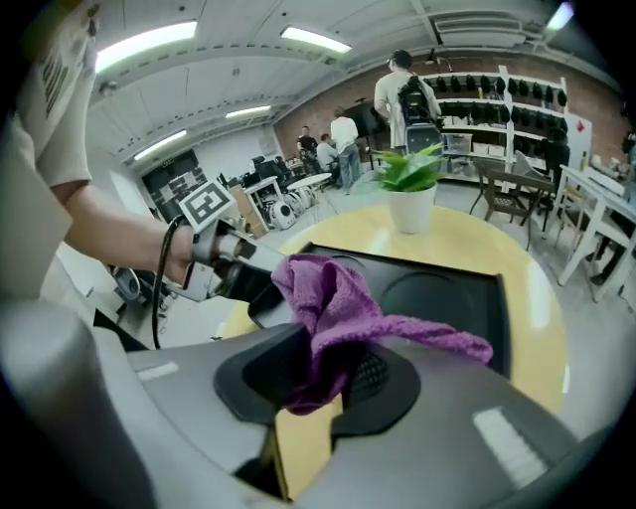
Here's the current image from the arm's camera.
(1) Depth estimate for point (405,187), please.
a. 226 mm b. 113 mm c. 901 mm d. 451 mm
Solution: a
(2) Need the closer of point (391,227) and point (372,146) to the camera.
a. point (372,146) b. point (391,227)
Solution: b
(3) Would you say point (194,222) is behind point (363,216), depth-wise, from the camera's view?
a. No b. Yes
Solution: a
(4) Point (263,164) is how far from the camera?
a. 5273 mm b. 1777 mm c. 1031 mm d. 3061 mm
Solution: d
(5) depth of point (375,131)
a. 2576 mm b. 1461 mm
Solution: a
